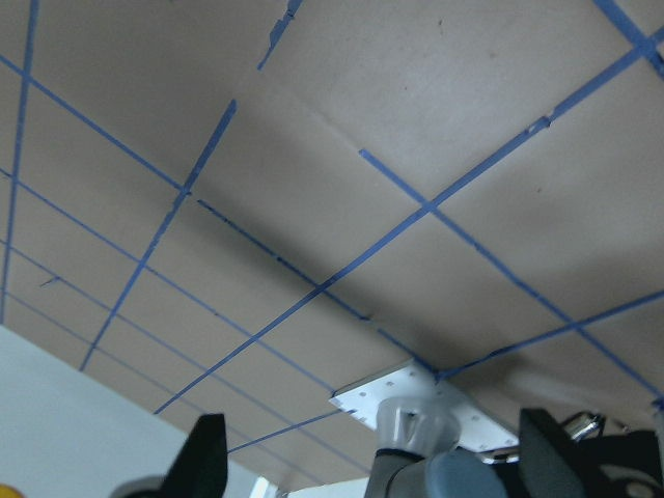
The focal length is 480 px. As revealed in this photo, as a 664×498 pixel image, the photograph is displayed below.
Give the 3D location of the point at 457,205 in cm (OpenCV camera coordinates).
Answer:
(13.2, -4.5, 53.5)

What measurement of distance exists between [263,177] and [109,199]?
291 mm

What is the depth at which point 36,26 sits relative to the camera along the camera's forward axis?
21.64 inches

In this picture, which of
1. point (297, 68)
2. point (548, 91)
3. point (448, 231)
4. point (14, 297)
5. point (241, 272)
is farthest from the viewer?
point (14, 297)

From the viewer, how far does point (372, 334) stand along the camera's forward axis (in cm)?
75.9

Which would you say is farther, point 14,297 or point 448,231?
point 14,297

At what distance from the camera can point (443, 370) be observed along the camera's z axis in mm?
767

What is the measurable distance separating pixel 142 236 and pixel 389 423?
1.701ft

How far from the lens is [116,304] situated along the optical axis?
97.8 centimetres

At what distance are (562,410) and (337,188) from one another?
0.498 m

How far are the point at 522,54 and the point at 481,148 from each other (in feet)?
0.323

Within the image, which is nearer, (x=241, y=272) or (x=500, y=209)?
(x=500, y=209)

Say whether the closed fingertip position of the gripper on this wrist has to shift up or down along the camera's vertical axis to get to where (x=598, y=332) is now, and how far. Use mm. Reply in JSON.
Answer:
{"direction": "down", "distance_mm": 48}

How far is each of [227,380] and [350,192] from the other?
25.85 inches

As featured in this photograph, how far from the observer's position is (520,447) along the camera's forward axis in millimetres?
145

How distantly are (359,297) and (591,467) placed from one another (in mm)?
592

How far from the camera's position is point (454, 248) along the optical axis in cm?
57.9

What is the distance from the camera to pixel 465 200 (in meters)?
0.525

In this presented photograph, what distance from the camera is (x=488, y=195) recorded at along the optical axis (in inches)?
20.15

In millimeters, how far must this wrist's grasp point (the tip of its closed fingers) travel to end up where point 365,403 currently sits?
771

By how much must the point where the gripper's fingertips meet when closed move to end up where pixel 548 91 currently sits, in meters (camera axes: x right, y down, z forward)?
(0.173, -0.195, 0.259)

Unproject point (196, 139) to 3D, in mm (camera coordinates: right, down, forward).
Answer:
(-175, -131, 592)

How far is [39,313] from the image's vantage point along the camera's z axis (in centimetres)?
114.5

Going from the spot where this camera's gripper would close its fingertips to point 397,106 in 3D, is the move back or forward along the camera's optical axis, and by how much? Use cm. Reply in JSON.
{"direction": "forward", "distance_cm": 31.5}

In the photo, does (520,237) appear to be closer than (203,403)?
Yes

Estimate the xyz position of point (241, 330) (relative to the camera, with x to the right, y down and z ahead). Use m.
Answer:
(-0.179, 0.156, 0.884)

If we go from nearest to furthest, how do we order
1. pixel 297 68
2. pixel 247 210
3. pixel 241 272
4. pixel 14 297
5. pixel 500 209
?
pixel 297 68 < pixel 500 209 < pixel 247 210 < pixel 241 272 < pixel 14 297
